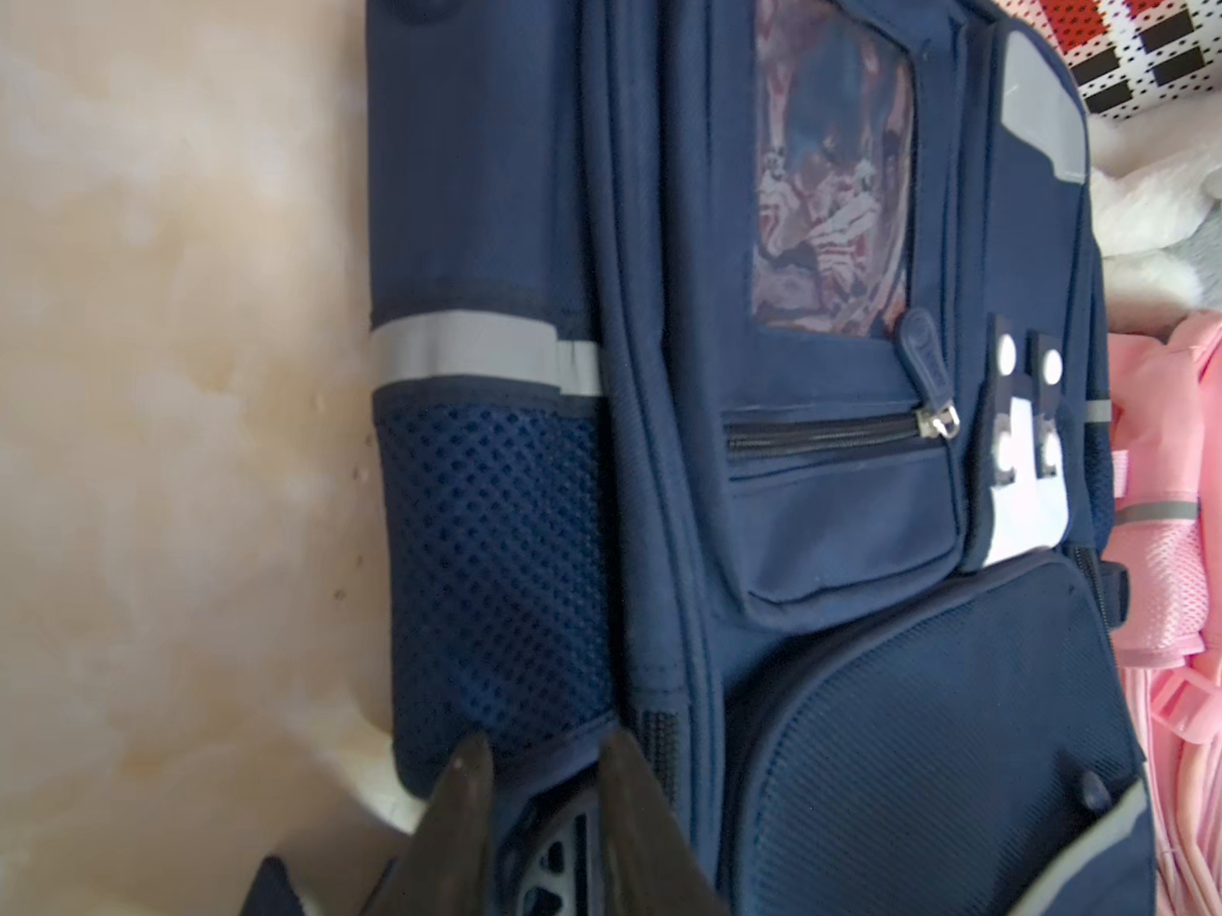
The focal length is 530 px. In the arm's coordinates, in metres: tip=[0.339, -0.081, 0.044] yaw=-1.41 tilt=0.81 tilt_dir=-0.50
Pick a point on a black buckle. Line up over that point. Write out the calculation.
Black buckle: pixel (553, 860)
Where the gripper would land: (541, 760)
Gap right in the picture ≈ 0.001 m
Gap up in the picture ≈ -0.015 m
Picture right, in the arm's axes = (cos(yaw), sin(yaw)) = (cos(-1.41), sin(-1.41)) = (0.160, -0.987)
Picture up, in the arm's axes = (-sin(yaw), cos(yaw)) = (0.987, 0.160)
Move = gap right × picture right + gap up × picture up = 0.001 × (0.160, -0.987) + (-0.015) × (0.987, 0.160) = (-0.015, -0.003) m
New position = tip + move = (0.339, -0.081) + (-0.015, -0.003) = (0.324, -0.084) m
Length of the move = √((-0.015)² + (-0.003)²) = 0.015 m
Lined up before the move (within 0.02 m)? 0.015 < 0.02, so yes
